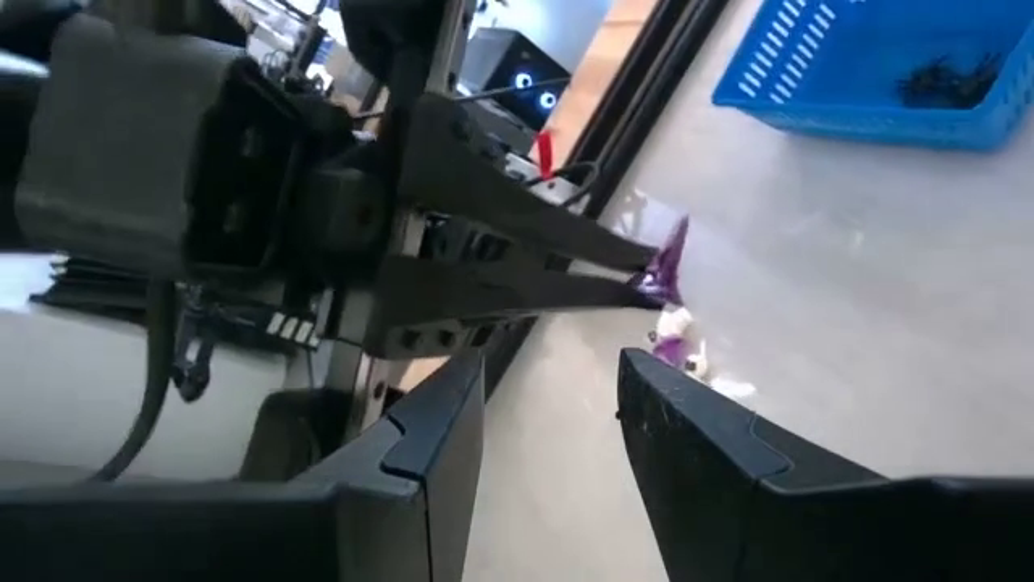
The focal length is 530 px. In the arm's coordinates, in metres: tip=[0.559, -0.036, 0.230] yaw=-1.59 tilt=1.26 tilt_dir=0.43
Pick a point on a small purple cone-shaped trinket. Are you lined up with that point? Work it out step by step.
Small purple cone-shaped trinket: pixel (655, 282)
Where the gripper would land, going straight down: (978, 536)
Offset right in the picture ≈ 0.007 m (measured in the arm's xy plane; from this camera angle, the point appears left of the landing spot)
Offset up in the picture ≈ 0.034 m
Picture right, in the arm's axes = (cos(yaw), sin(yaw)) = (cos(-1.59), sin(-1.59)) = (-0.019, -1.000)
Picture up, in the arm's axes = (-sin(yaw), cos(yaw)) = (1.000, -0.019)
Move = offset right × picture right + offset up × picture up = 0.007 × (-0.019, -1.000) + 0.034 × (1.000, -0.019) = (0.034, -0.008) m
New position = tip + move = (0.559, -0.036) + (0.034, -0.008) = (0.593, -0.044) m
Length of the move = √(0.034² + (-0.008)²) = 0.035 m
Lined up (within 0.02 m)? 0.035 ≥ 0.02, so no
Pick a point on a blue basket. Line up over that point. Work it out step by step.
Blue basket: pixel (828, 54)
Where the gripper would land, going straight down: (978, 536)
Offset right in the picture ≈ 0.056 m (measured in the arm's xy plane; from this camera angle, the point appears left of the landing spot)
Offset up in the picture ≈ 0.282 m
Picture right, in the arm's axes = (cos(yaw), sin(yaw)) = (cos(-1.59), sin(-1.59)) = (-0.019, -1.000)
Picture up, in the arm's axes = (-sin(yaw), cos(yaw)) = (1.000, -0.019)
Move = offset right × picture right + offset up × picture up = 0.056 × (-0.019, -1.000) + 0.282 × (1.000, -0.019) = (0.281, -0.061) m
New position = tip + move = (0.559, -0.036) + (0.281, -0.061) = (0.840, -0.097) m
Length of the move = √(0.281² + (-0.061)²) = 0.288 m
Already lined up (within 0.02 m)? 0.288 ≥ 0.02, so no
